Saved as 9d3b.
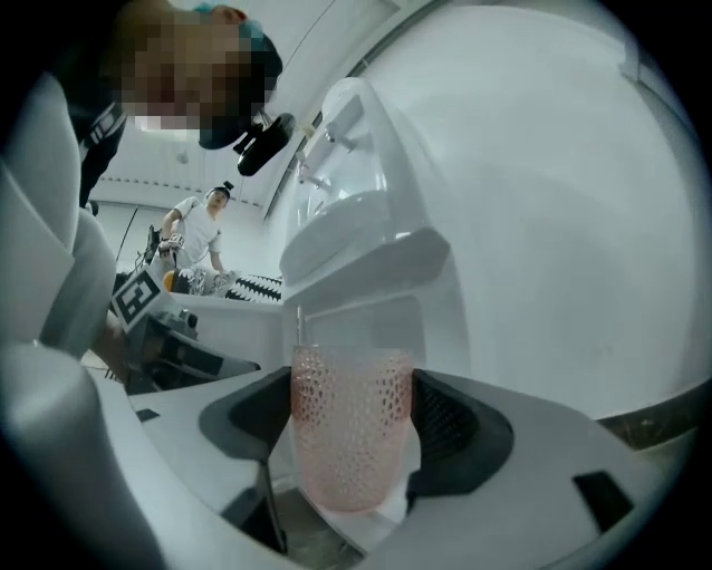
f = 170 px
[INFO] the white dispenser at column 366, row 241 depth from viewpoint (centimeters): 14.1
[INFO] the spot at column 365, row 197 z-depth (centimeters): 13.8
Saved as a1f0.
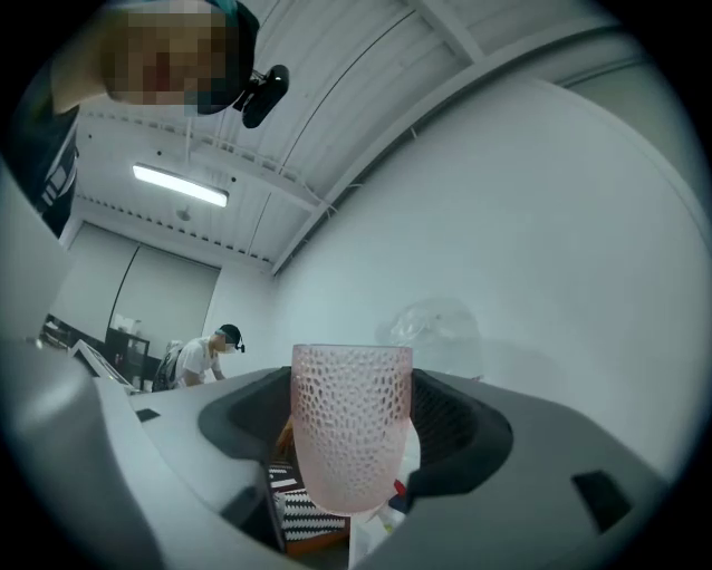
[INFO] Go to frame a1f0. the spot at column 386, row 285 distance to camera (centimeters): 87.5
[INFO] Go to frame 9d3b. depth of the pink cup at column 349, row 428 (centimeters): 6.8
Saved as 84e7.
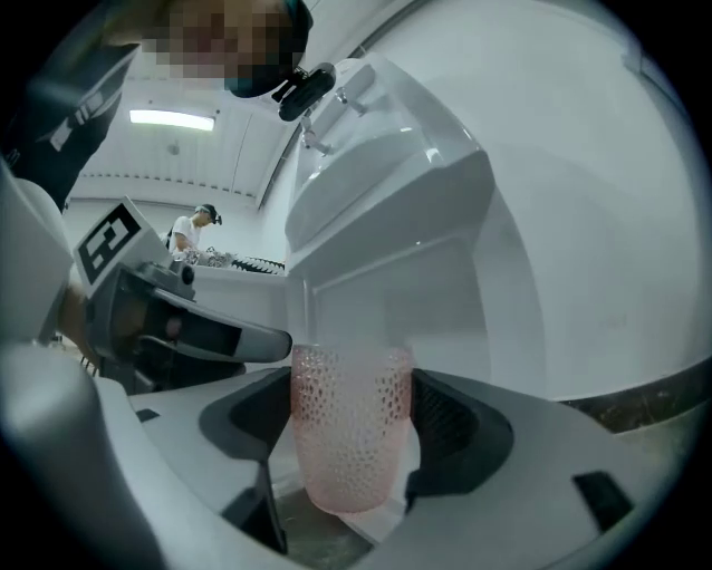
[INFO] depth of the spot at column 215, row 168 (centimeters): 200.0
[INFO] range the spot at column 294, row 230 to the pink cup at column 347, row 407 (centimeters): 20.1
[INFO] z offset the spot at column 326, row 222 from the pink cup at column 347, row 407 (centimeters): 10.4
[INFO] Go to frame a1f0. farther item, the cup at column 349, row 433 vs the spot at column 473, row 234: spot at column 473, row 234
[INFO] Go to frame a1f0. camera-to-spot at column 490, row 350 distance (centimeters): 42.2
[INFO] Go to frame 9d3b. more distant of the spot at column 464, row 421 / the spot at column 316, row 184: spot at column 316, row 184
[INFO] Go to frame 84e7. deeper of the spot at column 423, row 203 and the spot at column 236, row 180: spot at column 236, row 180
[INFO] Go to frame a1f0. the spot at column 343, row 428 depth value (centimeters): 6.7
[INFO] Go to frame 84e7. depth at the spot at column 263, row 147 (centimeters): 193.0
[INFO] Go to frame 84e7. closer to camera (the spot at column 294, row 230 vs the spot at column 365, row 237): spot at column 365, row 237
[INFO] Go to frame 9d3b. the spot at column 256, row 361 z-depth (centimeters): 25.5
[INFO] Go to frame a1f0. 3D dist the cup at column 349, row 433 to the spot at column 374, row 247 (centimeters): 104.4
